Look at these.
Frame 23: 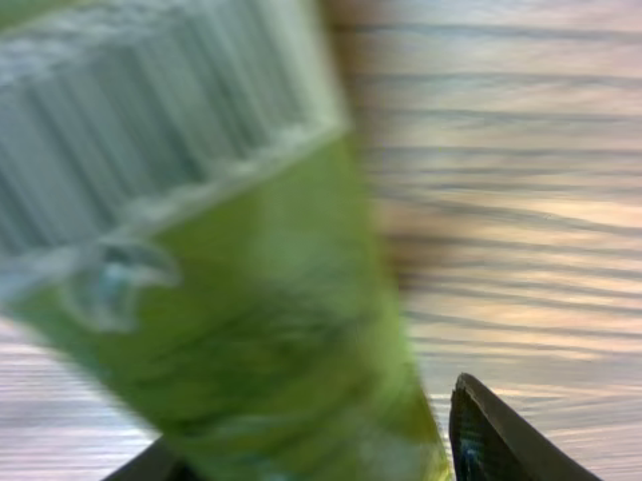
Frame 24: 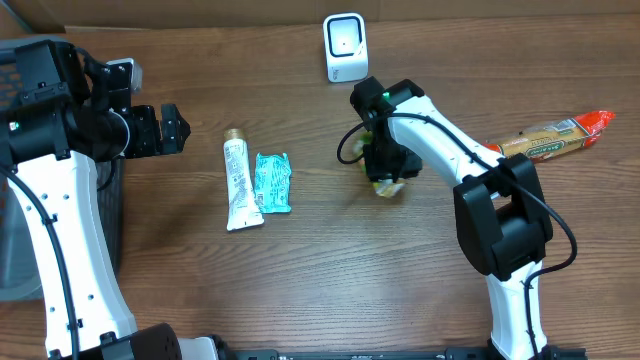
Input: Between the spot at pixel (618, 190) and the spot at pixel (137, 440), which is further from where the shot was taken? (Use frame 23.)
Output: The spot at pixel (137, 440)
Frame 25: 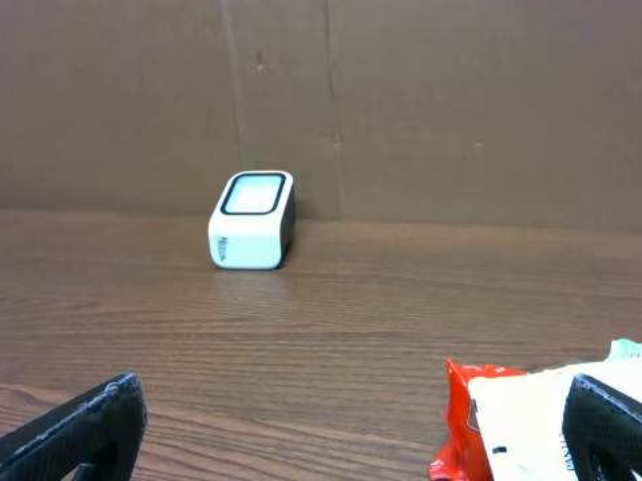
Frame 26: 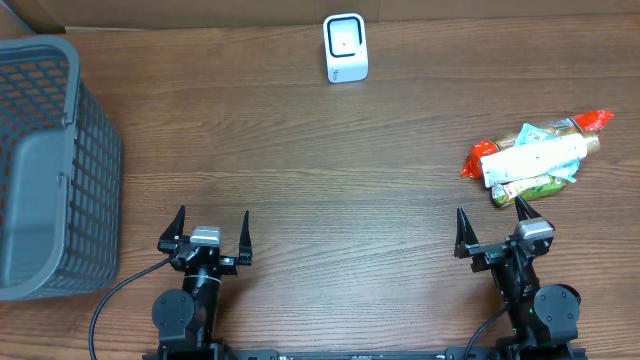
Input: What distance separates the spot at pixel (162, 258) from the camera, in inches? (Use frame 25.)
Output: Around 23.2 inches
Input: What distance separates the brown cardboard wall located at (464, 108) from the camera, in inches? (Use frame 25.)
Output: Around 21.5 inches
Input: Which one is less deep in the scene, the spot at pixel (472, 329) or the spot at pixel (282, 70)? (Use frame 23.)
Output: The spot at pixel (282, 70)
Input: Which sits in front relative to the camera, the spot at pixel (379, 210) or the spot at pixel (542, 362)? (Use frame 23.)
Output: The spot at pixel (379, 210)
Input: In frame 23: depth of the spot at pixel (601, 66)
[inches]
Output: Around 3.5 inches
